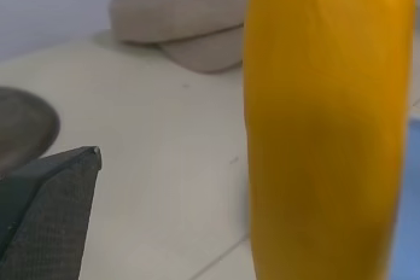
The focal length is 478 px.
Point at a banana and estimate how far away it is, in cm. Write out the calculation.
Position in the image: (333, 78)
Opposite edges: (244, 89), (406, 102)
Apparent size = sqrt((406 - 244)**2 + (102 - 89)**2) = 163 px
True size ~ 2.9 cm
Depth = focal length * true size / apparent size = 478 * 2.9 / 163 = 8.5 cm
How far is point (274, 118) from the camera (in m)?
0.08
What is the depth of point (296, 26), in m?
0.08
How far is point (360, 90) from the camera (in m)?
0.08
